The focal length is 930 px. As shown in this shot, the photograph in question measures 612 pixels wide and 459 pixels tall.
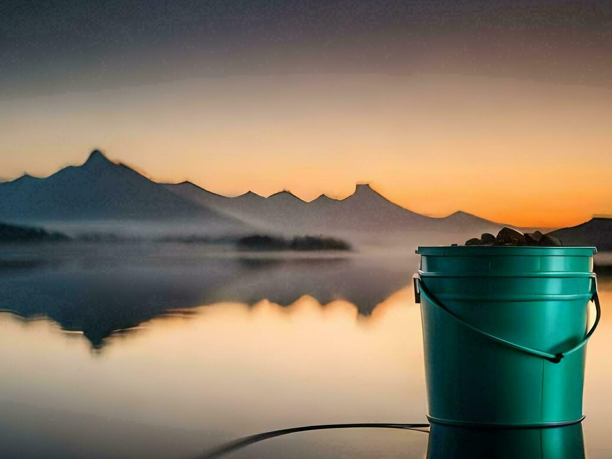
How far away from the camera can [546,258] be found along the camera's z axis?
12.7ft

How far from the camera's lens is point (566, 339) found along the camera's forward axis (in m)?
3.95

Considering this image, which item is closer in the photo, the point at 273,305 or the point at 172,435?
the point at 172,435

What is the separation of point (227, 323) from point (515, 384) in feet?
17.2

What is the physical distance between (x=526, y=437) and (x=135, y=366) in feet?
9.71

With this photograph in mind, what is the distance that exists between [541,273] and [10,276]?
1797 centimetres

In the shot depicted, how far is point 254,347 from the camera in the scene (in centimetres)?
699

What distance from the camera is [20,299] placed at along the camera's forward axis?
12.5 metres

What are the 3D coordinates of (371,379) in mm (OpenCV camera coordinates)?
(383, 880, 5475)

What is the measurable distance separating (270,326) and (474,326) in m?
4.85

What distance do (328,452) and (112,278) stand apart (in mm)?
15950

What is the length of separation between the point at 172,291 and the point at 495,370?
35.5 feet

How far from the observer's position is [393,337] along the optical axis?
24.9 ft

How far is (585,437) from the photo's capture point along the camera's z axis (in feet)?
12.4

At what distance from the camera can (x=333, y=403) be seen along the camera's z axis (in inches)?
184

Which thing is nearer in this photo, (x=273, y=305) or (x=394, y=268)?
(x=273, y=305)

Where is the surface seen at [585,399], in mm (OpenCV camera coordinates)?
(1412, 859, 4706)

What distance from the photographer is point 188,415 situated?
4.32 m

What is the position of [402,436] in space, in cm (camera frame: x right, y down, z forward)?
(40, 85, 386)

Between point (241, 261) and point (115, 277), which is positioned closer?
point (115, 277)

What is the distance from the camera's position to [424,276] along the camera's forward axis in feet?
13.5

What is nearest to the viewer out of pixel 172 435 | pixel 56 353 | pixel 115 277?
pixel 172 435

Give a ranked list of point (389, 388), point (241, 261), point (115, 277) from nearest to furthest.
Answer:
point (389, 388)
point (115, 277)
point (241, 261)
